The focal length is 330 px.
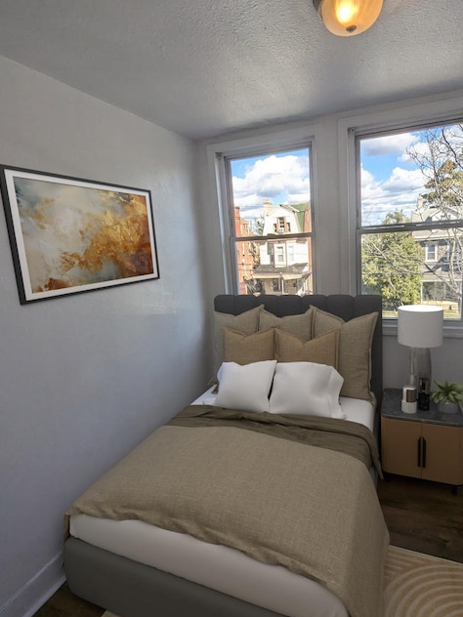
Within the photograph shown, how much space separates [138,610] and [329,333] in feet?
5.77

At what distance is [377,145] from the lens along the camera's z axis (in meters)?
2.40

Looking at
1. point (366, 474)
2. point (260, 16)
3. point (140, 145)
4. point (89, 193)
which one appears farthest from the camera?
point (140, 145)

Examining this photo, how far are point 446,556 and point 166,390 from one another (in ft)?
6.63

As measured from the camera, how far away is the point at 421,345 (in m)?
2.06

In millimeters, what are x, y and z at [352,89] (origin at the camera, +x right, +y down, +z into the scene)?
(784, -1415, 2015)

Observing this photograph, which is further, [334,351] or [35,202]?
[334,351]

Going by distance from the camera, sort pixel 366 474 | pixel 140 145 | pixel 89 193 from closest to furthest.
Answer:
1. pixel 366 474
2. pixel 89 193
3. pixel 140 145

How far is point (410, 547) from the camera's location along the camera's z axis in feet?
5.81

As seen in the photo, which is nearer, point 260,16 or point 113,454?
point 260,16

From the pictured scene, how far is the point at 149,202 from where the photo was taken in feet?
8.03

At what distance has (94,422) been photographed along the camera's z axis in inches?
82.6

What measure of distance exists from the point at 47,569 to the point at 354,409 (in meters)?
1.88

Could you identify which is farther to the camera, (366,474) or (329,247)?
(329,247)

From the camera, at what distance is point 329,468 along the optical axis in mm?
1547

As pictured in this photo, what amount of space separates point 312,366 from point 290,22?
1807mm

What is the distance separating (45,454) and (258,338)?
142 cm

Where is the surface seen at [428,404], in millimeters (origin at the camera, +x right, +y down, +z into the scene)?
(1346, 649, 2160)

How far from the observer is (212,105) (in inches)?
87.2

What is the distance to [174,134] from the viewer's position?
2705 millimetres

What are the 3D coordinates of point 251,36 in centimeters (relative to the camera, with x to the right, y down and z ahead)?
(10, -125, 146)

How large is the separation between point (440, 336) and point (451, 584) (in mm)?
1287

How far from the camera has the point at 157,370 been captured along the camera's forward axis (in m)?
2.58
